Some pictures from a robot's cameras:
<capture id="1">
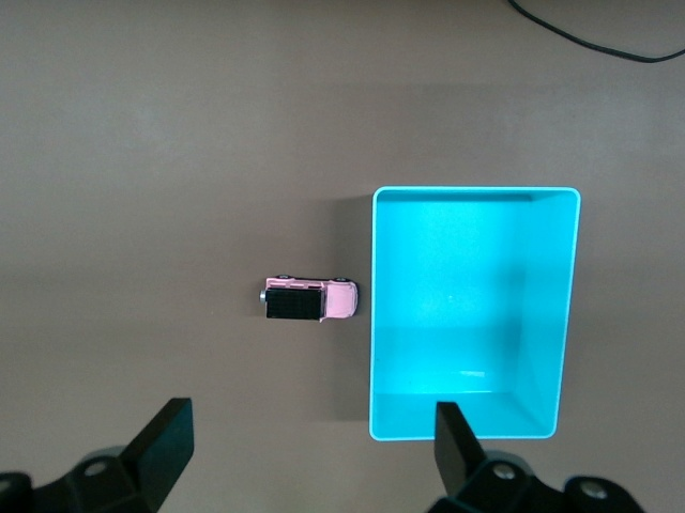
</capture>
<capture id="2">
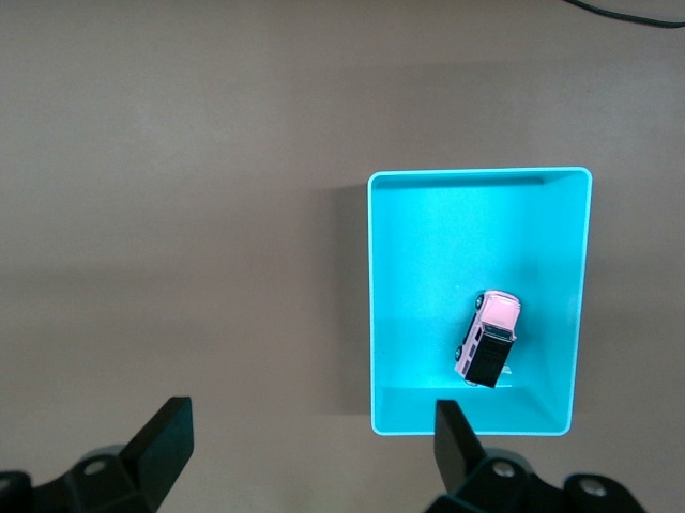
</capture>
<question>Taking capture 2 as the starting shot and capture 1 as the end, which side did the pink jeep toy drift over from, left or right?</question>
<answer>right</answer>
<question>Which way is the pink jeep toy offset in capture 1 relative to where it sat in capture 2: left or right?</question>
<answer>left</answer>
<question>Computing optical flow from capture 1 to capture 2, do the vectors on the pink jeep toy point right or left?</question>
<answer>right</answer>
